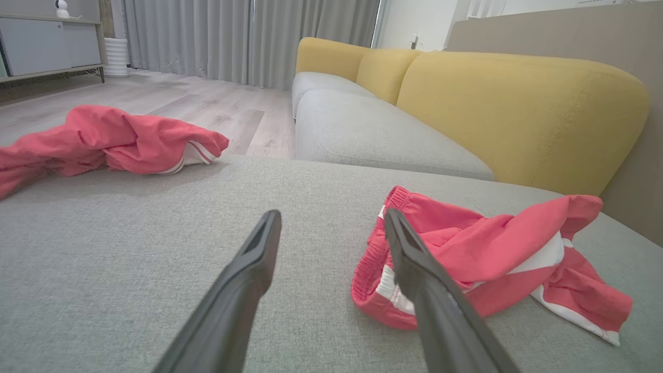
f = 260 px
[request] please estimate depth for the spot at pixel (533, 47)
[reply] 1.101 m
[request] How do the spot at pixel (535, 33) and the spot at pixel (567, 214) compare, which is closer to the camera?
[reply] the spot at pixel (567, 214)
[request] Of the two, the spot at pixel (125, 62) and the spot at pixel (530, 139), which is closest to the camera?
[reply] the spot at pixel (530, 139)
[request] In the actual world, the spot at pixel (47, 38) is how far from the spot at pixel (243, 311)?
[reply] 2.717 m
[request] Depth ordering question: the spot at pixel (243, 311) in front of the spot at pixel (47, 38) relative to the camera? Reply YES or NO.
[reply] YES
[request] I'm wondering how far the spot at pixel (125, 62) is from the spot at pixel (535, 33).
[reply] 3.454 m
